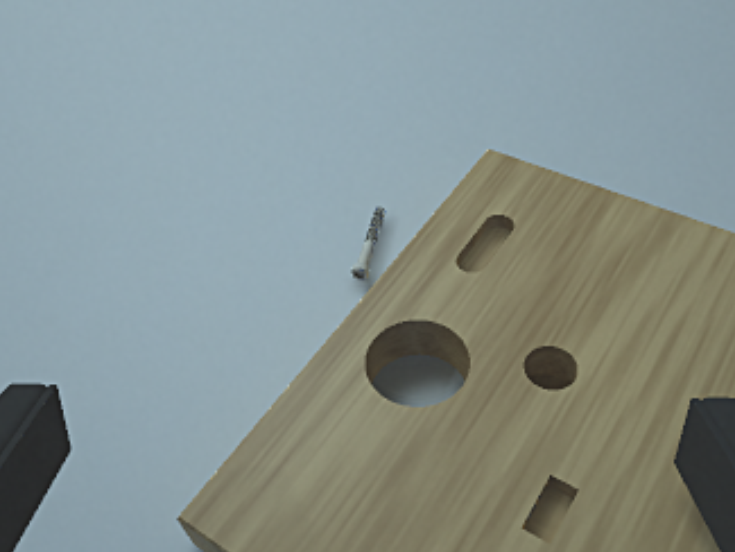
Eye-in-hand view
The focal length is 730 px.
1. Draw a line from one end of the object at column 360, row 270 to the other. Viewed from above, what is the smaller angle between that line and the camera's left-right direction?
76°
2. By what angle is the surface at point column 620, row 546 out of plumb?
90°
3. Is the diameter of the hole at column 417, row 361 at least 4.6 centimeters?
No
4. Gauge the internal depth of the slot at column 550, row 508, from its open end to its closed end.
0.4 centimeters
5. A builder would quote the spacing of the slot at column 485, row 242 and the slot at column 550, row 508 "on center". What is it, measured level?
6.6 centimeters
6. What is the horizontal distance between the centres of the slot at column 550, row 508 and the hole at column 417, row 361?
4.0 centimeters
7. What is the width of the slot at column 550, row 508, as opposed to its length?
0.6 centimeters
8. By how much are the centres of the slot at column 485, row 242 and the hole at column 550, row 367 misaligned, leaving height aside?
3.7 centimeters
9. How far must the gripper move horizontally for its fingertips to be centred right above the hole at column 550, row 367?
4.1 centimeters
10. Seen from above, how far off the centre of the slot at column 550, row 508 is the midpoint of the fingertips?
3.2 centimeters
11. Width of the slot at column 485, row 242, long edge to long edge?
0.7 centimeters
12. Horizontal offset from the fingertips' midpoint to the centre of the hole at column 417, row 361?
2.5 centimeters
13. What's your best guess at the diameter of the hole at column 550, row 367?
1.1 centimeters
